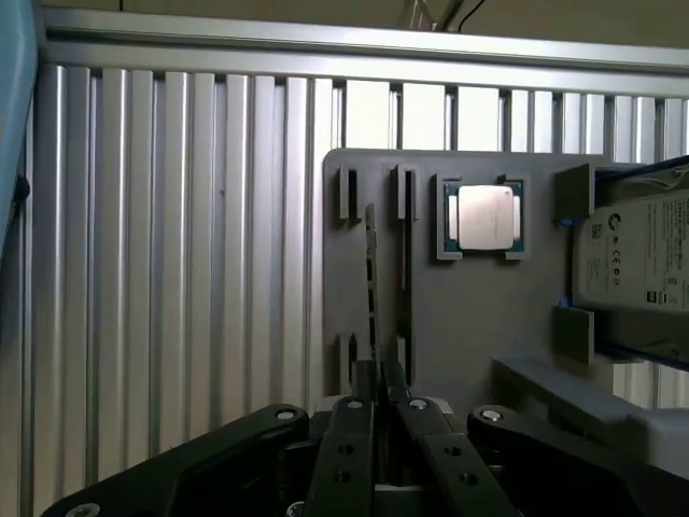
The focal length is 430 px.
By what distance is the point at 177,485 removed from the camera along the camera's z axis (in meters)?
0.08

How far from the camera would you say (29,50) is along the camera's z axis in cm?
23.6

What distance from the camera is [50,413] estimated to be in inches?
10.88

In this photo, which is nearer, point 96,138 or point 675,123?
point 96,138

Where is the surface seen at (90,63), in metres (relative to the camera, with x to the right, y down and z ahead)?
(-0.169, -0.134, 0.281)

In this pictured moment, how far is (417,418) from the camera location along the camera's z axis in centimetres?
10.7

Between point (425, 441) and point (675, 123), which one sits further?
point (675, 123)

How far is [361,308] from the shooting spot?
28.3 centimetres

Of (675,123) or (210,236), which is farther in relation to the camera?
(675,123)

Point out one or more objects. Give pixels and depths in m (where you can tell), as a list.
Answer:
- ram (371, 285)
- square metal-capped processor (486, 219): 0.277 m
- silver hard drive (635, 260): 0.237 m

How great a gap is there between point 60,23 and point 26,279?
171 mm

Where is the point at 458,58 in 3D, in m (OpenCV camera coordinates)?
(0.082, -0.148, 0.303)

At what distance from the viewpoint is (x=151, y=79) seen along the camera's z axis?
283 mm

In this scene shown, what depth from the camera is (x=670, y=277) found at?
0.21m

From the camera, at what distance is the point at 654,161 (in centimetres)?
31.4

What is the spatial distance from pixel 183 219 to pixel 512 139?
237mm

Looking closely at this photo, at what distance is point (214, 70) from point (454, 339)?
0.807 ft

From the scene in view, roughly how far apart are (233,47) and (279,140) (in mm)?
72
